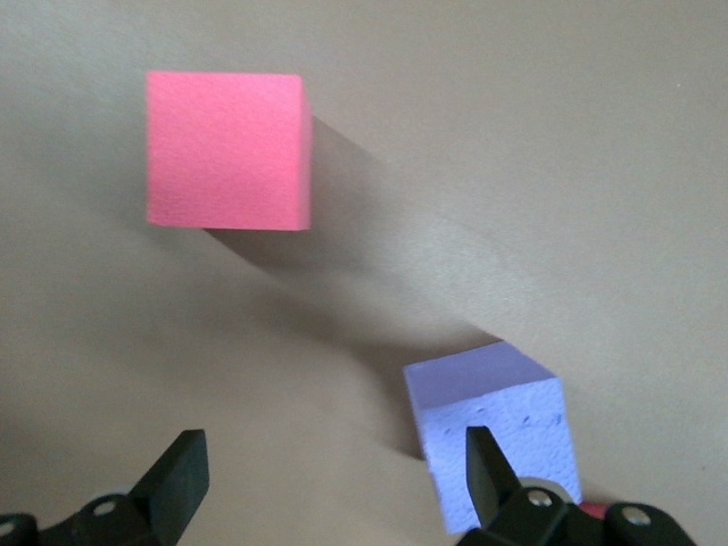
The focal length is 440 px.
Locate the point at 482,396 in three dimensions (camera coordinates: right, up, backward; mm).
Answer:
(48, -50, -180)

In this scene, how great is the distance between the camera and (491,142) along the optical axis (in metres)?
0.23

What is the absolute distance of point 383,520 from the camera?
25.0cm

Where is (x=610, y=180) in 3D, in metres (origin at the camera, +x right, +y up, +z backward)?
(0.131, 0.051, -0.235)

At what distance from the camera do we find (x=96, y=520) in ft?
0.32

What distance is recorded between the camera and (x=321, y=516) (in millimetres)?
248

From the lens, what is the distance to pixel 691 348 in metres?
0.25

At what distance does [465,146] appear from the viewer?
231mm

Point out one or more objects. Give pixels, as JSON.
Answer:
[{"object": "loose purple block", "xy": [497, 430]}]

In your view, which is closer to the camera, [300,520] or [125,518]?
[125,518]

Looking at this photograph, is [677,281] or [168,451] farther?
[677,281]

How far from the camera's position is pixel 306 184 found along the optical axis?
20.6cm

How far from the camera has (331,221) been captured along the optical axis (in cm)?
23.3

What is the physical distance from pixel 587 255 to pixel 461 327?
0.260 ft

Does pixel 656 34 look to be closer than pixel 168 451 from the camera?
No

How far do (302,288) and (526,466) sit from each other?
13.6 cm

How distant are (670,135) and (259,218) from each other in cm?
22.0

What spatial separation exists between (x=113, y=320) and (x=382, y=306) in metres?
0.14
